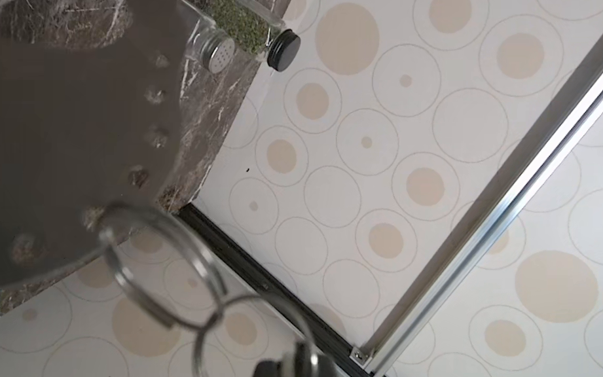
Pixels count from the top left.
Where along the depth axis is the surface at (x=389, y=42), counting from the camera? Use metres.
about 0.655 m
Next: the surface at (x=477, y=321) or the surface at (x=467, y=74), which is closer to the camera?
the surface at (x=467, y=74)
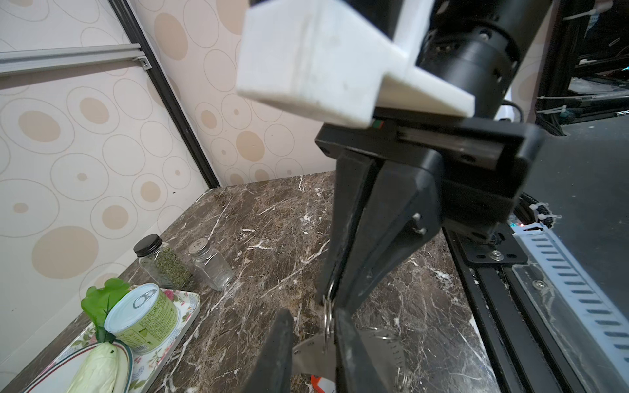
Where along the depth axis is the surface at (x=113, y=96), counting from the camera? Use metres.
about 0.584 m
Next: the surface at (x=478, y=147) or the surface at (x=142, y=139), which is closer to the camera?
the surface at (x=478, y=147)
